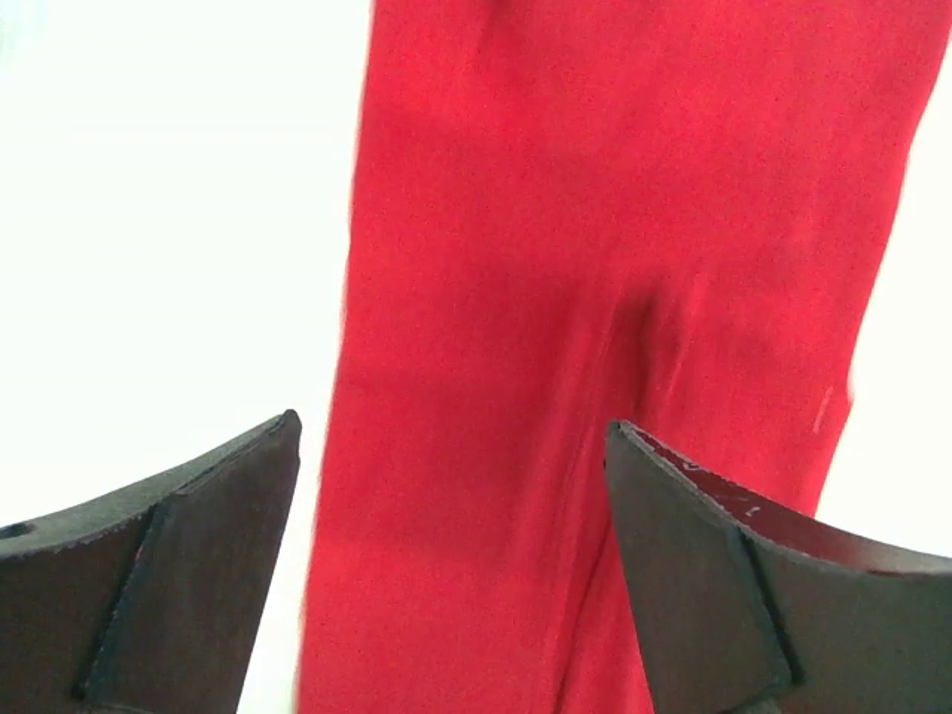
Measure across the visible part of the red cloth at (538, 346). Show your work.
Actual size ≈ 24.5 cm
Edges: (345, 324), (845, 382)
Size in the image = sqrt((845 - 345)^2 + (382 - 324)^2) = 503 px
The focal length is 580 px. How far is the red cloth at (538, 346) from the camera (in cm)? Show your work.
Distance from the camera = focal length * actual size / size in the image = 580 * 24.5 / 503 = 28.3 cm
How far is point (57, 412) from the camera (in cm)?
24.0
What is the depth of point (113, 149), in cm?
23.0
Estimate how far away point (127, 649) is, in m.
0.08
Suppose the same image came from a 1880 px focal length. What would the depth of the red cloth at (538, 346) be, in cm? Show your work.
Distance from the camera = focal length * actual size / size in the image = 1880 * 24.5 / 503 = 91.6 cm
